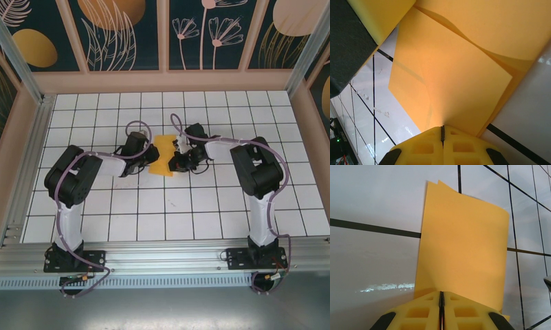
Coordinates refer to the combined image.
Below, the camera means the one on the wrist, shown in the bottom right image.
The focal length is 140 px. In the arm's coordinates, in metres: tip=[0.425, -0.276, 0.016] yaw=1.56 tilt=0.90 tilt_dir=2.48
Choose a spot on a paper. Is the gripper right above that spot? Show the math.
Paper: pixel (464, 247)
Going straight down, the gripper lands at: (436, 296)
Error right in the picture: about 0.030 m
Error up in the picture: about 0.040 m
Picture right, in the arm's axes = (cos(yaw), sin(yaw)) = (cos(1.56), sin(1.56)) = (0.011, 1.000)
Picture up, in the arm's axes = (-sin(yaw), cos(yaw)) = (-1.000, 0.011)
Move = error right * picture right + error up * picture up = 0.030 * (0.011, 1.000) + 0.040 * (-1.000, 0.011) = (-0.040, 0.030) m
New position = tip + move = (0.425, -0.276) + (-0.040, 0.030) = (0.385, -0.246) m
Length of the move = sqrt((-0.040)^2 + 0.030^2) = 0.050 m
Lined up (within 0.02 m)? 0.050 >= 0.02, so no
